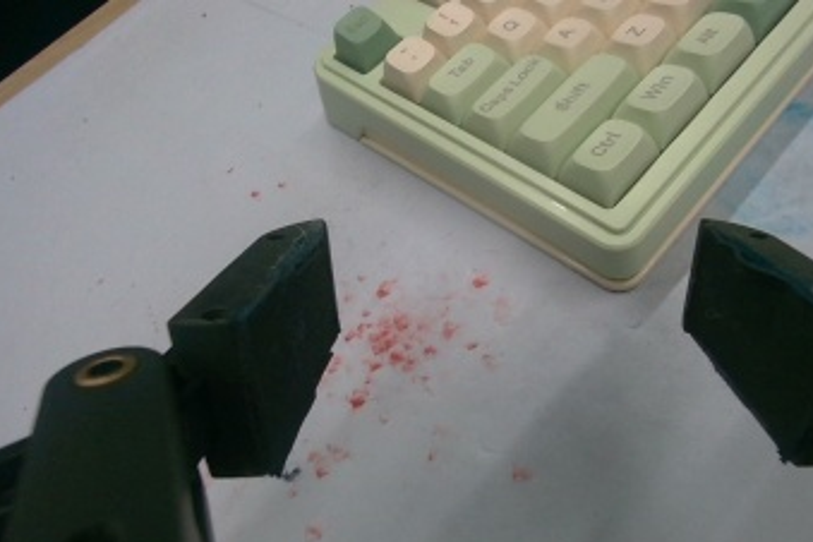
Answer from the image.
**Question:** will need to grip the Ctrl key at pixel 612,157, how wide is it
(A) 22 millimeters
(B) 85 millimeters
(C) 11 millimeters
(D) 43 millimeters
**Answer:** (A)

